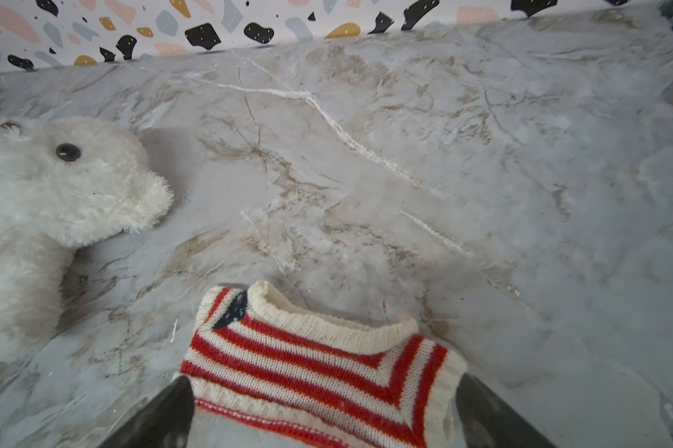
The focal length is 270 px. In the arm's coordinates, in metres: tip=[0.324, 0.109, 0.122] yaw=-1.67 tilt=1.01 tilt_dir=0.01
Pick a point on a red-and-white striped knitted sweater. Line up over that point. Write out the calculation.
Red-and-white striped knitted sweater: pixel (333, 382)
Where the gripper would land: (349, 397)
Offset right in the image ≈ -0.011 m
Offset up in the image ≈ 0.009 m
Image right, in the arm's axes = (cos(yaw), sin(yaw)) = (cos(-1.67), sin(-1.67)) = (-0.099, -0.995)
Image up, in the arm's axes = (-sin(yaw), cos(yaw)) = (0.995, -0.099)
Move = offset right * image right + offset up * image up = -0.011 * (-0.099, -0.995) + 0.009 * (0.995, -0.099) = (0.010, 0.010) m
New position = tip + move = (0.324, 0.109) + (0.010, 0.010) = (0.334, 0.119) m
Length of the move = sqrt(0.010^2 + 0.010^2) = 0.014 m
Already lined up (within 0.02 m)? 0.014 < 0.02, so yes
